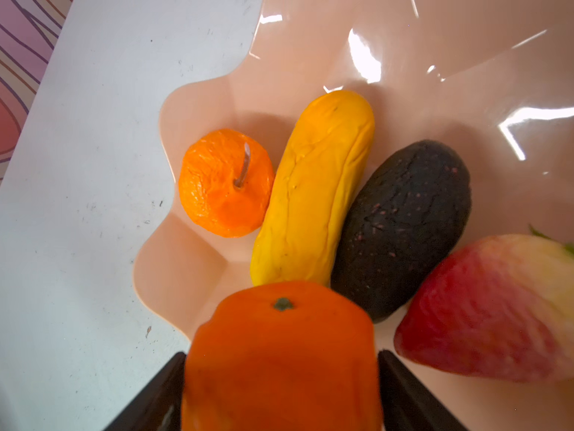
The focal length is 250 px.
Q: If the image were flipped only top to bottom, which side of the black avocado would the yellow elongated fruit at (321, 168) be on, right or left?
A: left
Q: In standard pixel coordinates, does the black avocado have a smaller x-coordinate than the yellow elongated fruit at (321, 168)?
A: no
